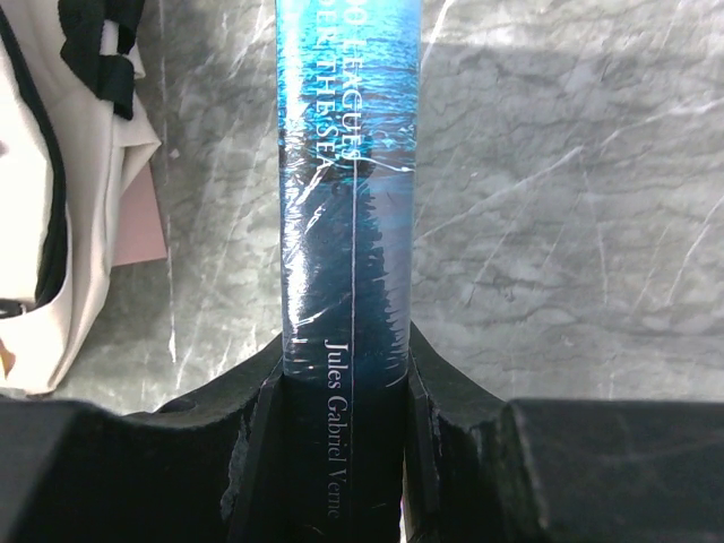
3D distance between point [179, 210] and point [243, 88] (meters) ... 0.096
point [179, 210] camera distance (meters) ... 0.303
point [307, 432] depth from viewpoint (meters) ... 0.093
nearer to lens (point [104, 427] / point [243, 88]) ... point [104, 427]
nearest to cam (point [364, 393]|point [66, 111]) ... point [364, 393]
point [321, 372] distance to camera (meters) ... 0.091
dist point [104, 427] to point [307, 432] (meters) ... 0.062
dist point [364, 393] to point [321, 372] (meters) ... 0.010
